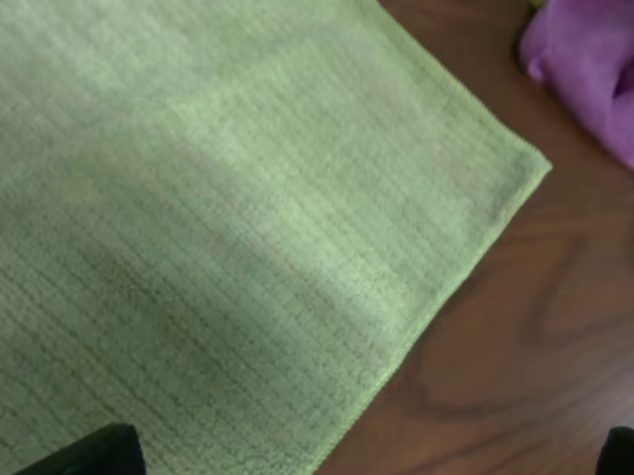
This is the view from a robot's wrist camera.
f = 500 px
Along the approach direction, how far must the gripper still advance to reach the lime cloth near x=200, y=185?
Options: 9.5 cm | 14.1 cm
14.1 cm
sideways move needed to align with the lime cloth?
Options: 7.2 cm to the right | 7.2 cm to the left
7.2 cm to the left
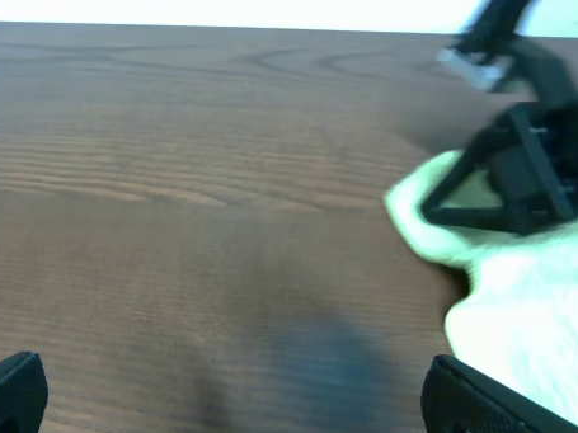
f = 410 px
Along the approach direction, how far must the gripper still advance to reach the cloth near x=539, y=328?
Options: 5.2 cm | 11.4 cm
11.4 cm
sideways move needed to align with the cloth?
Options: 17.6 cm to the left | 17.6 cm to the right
17.6 cm to the right
